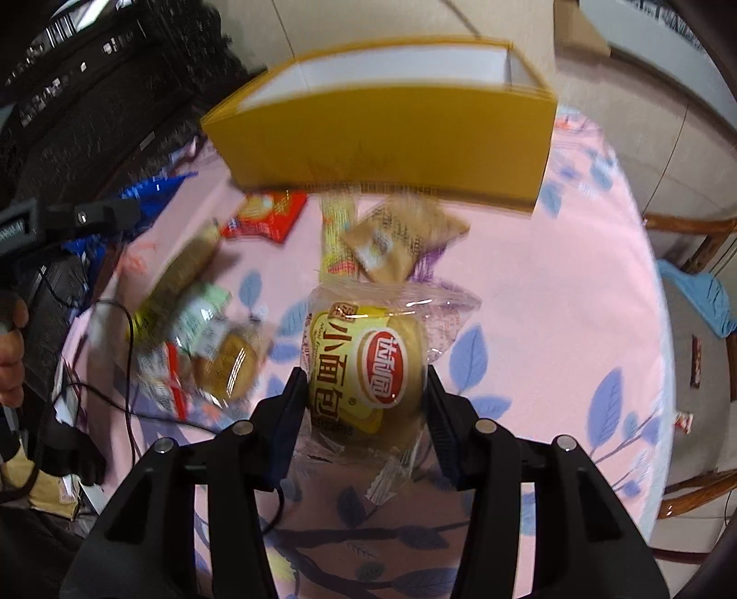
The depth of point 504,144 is 17 cm.
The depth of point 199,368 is 19 cm.
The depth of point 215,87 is 38 cm.
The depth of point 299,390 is 10 cm.
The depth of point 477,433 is 7 cm.
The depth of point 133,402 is 21 cm.
